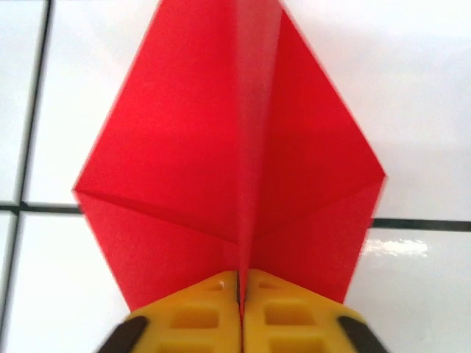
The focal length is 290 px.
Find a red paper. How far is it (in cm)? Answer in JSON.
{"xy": [231, 161], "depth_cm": 11.3}
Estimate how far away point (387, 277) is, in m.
0.106
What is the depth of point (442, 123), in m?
0.113
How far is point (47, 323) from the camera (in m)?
0.111
